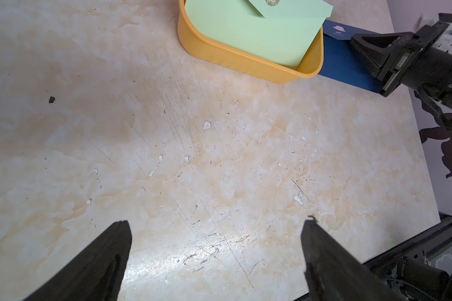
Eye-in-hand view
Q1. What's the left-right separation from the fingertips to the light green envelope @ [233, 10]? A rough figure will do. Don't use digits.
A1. Three centimetres to the right.

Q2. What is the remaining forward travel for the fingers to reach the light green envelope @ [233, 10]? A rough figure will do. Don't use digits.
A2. Twenty-six centimetres.

